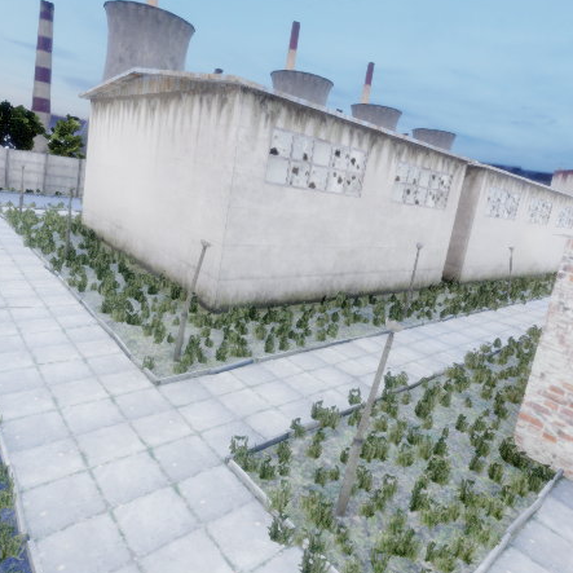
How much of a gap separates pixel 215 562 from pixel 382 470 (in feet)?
12.1

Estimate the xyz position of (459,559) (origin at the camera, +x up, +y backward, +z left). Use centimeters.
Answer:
(-415, -666, -268)

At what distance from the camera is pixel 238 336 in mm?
13013

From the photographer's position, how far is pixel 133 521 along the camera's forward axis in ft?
21.3

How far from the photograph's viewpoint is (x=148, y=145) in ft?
62.2

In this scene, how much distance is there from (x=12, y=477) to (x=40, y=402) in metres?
2.33

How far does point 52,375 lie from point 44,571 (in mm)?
5083

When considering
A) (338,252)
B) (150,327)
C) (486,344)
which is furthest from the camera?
(338,252)

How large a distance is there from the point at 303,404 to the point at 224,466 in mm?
2903

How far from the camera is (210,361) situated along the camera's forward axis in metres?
11.7

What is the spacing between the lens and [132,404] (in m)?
9.30

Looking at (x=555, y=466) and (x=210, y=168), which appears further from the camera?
(x=210, y=168)

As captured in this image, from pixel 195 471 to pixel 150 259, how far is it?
13.2m

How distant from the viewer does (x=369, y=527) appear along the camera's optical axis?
7012 millimetres

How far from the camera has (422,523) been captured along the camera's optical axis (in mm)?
7189

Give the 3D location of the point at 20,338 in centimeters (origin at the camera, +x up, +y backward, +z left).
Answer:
(-129, -1139, 699)

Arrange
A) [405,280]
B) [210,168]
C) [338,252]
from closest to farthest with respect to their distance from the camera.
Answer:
[210,168] < [338,252] < [405,280]

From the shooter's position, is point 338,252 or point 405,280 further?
point 405,280

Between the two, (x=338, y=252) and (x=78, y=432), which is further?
(x=338, y=252)

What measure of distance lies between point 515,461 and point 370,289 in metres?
12.7

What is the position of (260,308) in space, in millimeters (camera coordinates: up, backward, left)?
(-791, -16675, 997)

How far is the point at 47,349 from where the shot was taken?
10966 millimetres

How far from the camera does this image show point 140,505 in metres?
6.81
